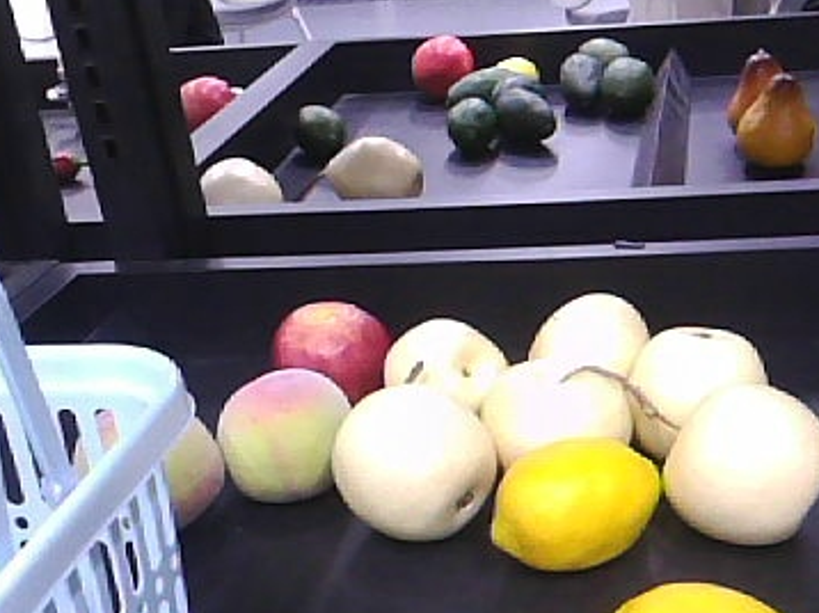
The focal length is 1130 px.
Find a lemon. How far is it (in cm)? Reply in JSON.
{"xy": [579, 497], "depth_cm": 54.8}
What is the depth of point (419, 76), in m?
1.472
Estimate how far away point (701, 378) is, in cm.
62.6
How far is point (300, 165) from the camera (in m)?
1.274
